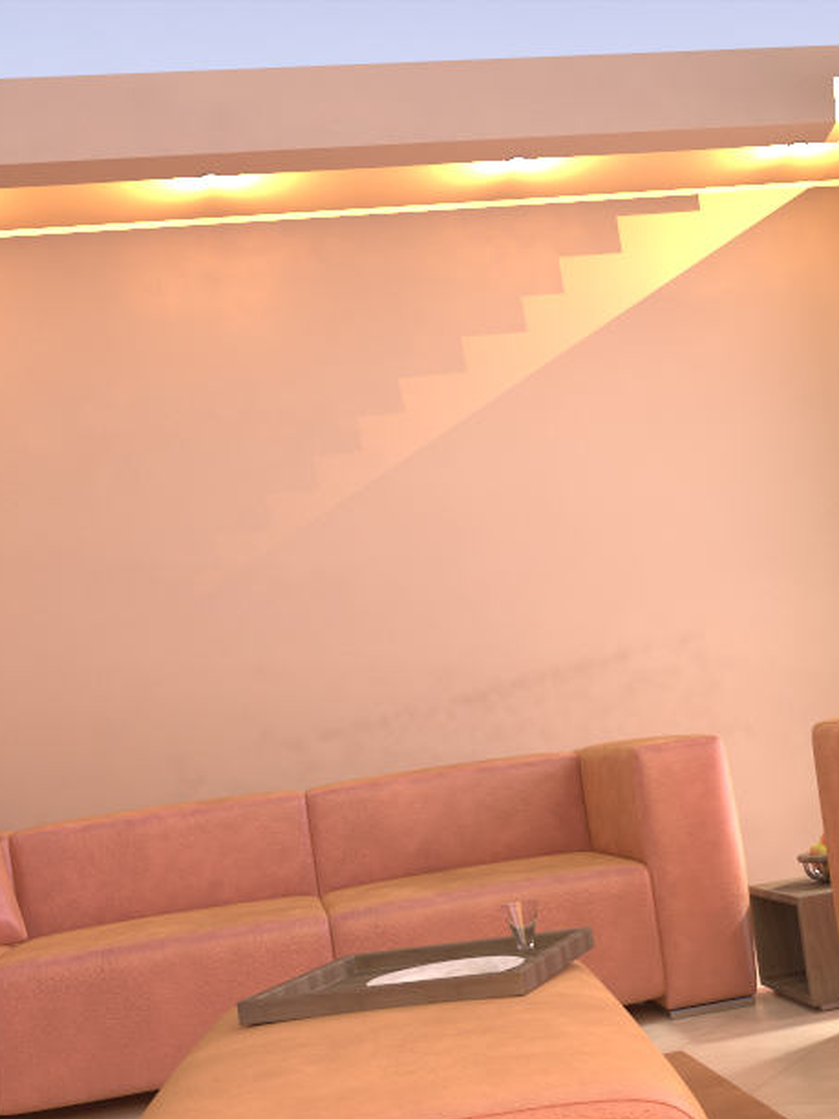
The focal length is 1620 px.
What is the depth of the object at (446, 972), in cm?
246.5
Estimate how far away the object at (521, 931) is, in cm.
262.5
